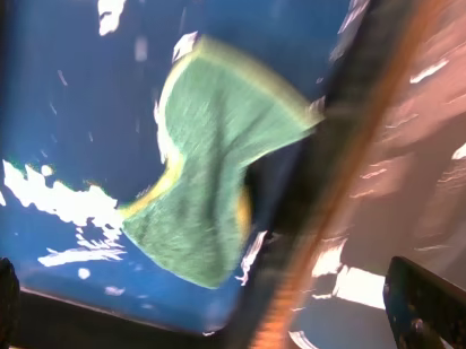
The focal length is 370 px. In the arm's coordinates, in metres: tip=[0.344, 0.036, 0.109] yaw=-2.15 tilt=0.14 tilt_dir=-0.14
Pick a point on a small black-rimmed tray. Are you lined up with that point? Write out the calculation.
Small black-rimmed tray: pixel (66, 78)
Going straight down, the gripper lands at: (211, 160)
Gap right in the image ≈ -0.080 m
Gap up in the image ≈ 0.034 m
Image right, in the arm's axes = (cos(yaw), sin(yaw)) = (cos(-2.15), sin(-2.15)) = (-0.547, -0.837)
Image up, in the arm's axes = (-sin(yaw), cos(yaw)) = (0.837, -0.547)
Move = gap right * image right + gap up * image up = -0.080 * (-0.547, -0.837) + 0.034 * (0.837, -0.547) = (0.072, 0.048) m
Goal = tip + move = (0.344, 0.036) + (0.072, 0.048) = (0.416, 0.084) m
Distance to move = sqrt(0.072^2 + 0.048^2) = 0.087 m
Lined up (within 0.02 m)? 0.087 >= 0.02, so no
